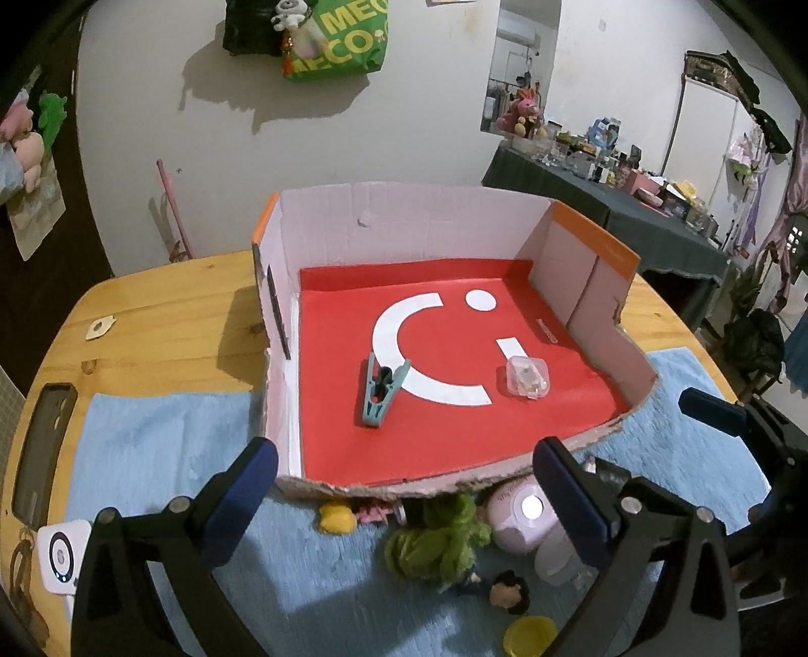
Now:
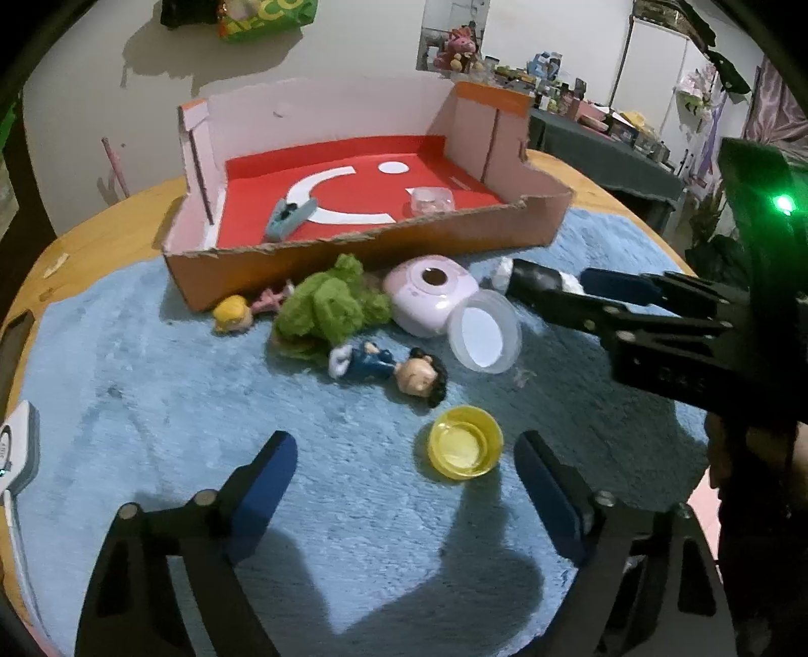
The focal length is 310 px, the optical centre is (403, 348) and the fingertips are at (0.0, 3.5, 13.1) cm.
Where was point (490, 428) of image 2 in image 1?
[550, 631]
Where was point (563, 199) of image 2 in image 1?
[648, 386]
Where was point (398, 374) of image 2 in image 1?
[491, 596]
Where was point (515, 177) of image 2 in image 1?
[605, 338]
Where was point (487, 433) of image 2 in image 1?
[547, 634]
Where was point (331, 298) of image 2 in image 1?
[454, 559]
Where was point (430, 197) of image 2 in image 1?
[525, 367]
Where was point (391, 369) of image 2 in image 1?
[486, 592]
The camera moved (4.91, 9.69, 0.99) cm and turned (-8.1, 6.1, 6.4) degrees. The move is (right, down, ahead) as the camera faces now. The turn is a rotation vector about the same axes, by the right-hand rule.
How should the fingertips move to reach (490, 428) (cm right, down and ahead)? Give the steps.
Match in image 1: (550, 631)
Lens distortion: too large to triangulate
Depth by eye ≈ 12.4 cm
Right of the camera ≈ 3.7 cm
Down from the camera ≈ 3.4 cm
Offset = (right, down, depth) - fingertips = (3.7, 3.4, 12.4) - (0.0, 3.5, 13.1) = (3.7, -0.1, -0.7) cm
If I closed now, would that point be between the fingertips? maybe
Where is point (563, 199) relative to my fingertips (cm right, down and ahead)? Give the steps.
Match in image 1: (648, 386)
Lens distortion: too large to triangulate
Depth by eye ≈ 18.5 cm
Right of the camera ≈ 11.7 cm
Down from the camera ≈ -10.8 cm
Offset = (right, down, depth) - fingertips = (11.7, -10.8, 18.5) - (0.0, 3.5, 13.1) = (11.7, -14.3, 5.4) cm
If I closed now, would that point be between the fingertips? no
